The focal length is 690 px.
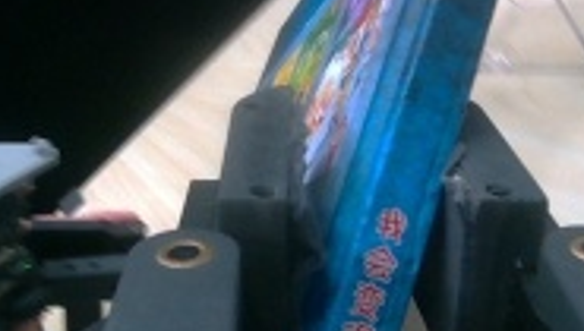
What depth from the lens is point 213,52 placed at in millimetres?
1305

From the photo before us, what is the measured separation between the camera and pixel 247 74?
1.753 ft

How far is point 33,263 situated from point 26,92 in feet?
3.289

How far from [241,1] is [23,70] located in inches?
16.52

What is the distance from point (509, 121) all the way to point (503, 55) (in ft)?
0.161

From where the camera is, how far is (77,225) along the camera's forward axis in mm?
310

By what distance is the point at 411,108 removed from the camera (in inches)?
3.09

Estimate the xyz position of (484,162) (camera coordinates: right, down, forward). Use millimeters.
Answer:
(22, -1, 80)

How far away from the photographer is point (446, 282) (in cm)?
7.9

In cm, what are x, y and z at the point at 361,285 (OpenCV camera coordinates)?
(0.8, 1.3, 7.7)

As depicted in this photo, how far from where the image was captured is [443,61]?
7.9 cm

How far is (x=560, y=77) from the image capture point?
290 millimetres

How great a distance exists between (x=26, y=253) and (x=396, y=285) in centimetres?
24.9

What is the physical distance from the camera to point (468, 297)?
76 mm

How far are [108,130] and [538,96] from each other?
42.81 inches

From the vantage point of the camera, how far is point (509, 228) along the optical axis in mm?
74

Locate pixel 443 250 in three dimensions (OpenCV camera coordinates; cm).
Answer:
(1.7, 1.0, 8.0)

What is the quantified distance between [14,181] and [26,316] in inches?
2.29
